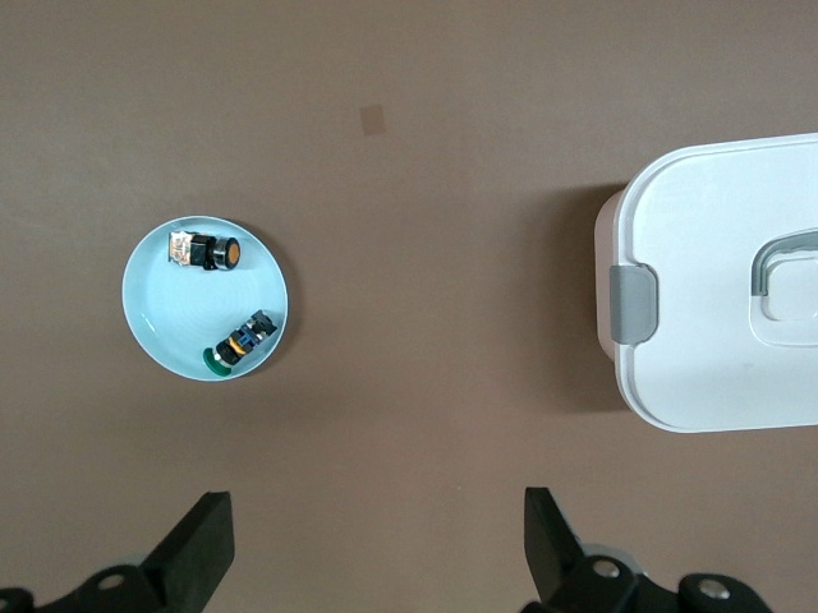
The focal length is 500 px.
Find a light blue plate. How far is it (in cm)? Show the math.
Pixel: (183, 309)
Opposite edges: (123, 298), (286, 298)
Span in the image = 286 - 123 = 163 px
Actual span ~ 18.3 cm
Depth = focal length * actual span / span in the image = 500 * 18.3 / 163 = 56.1 cm
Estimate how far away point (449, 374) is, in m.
0.57
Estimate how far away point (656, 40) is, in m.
0.50
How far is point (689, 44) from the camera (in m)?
0.50
